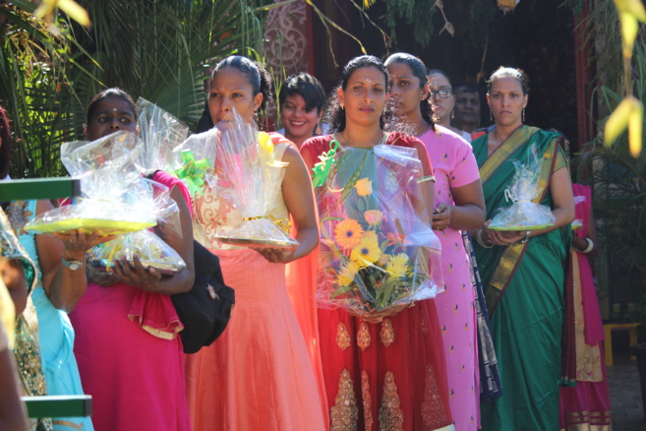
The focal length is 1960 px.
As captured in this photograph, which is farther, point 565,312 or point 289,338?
point 565,312

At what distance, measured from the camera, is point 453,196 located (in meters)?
9.80

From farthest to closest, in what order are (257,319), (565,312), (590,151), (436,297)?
1. (590,151)
2. (565,312)
3. (436,297)
4. (257,319)

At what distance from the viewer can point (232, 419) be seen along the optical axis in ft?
24.3

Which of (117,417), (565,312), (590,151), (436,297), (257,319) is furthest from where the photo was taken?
(590,151)

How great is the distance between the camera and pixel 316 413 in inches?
299

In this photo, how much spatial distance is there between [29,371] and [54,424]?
533 mm

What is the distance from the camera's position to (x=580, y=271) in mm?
12422

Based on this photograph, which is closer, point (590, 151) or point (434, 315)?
point (434, 315)

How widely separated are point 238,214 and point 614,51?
8.81 meters

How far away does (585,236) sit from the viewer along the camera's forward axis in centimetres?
1291

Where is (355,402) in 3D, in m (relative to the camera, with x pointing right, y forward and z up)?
(0.14, 8.34, -0.80)

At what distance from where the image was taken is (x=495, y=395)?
1015cm

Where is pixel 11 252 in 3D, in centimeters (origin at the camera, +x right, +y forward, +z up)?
(-77, 485, -9)

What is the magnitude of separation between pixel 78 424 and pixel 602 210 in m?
9.19

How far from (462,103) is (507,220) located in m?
3.88

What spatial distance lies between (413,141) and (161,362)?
2.45 meters

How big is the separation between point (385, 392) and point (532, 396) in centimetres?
306

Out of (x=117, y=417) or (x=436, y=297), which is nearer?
(x=117, y=417)

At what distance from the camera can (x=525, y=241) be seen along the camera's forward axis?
11266 mm

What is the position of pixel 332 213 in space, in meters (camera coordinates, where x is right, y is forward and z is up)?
(0.04, 8.27, 0.01)

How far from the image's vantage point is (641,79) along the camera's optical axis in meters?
13.3

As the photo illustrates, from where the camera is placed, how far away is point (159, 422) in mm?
6387
